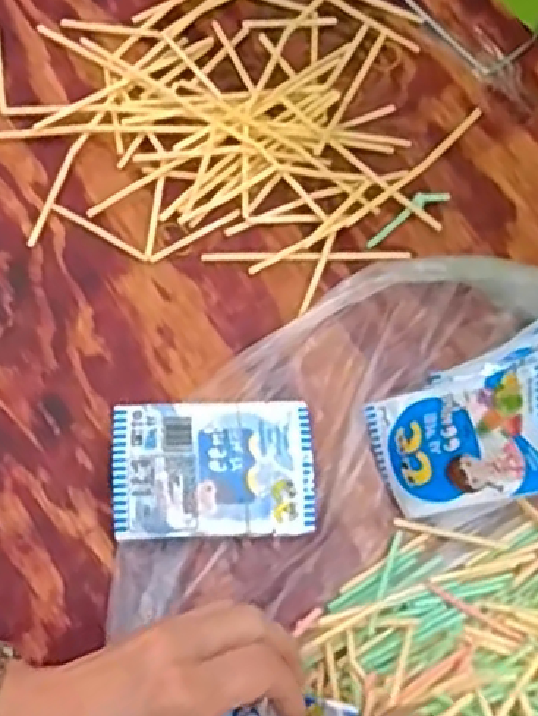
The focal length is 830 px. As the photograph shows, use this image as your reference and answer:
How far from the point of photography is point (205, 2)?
53.7cm

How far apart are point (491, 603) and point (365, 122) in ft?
0.975

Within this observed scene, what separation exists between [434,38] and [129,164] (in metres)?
0.225

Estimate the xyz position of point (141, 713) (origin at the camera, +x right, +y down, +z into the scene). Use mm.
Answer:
(-52, 145, 341)

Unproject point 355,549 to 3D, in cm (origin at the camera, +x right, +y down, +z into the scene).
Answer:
(4.6, 10.4, 45.9)

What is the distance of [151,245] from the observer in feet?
1.605

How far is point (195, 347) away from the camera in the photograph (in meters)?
0.477

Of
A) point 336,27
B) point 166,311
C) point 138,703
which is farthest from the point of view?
point 336,27

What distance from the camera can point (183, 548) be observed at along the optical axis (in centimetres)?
44.4

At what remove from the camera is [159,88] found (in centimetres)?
51.1

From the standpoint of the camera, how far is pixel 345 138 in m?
0.520

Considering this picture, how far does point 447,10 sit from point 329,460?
320 mm

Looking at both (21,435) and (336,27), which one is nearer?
(21,435)

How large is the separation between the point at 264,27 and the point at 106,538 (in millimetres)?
338

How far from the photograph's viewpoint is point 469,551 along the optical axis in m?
0.463

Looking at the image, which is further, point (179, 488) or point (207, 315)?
point (207, 315)

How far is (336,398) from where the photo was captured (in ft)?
1.579

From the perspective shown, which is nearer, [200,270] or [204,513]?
[204,513]

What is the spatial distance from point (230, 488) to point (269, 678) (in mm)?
100

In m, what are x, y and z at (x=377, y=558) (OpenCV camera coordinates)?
(0.058, 0.109, 0.459)

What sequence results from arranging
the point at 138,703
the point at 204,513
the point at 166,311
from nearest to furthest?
the point at 138,703
the point at 204,513
the point at 166,311

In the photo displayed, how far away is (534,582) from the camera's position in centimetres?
45.8
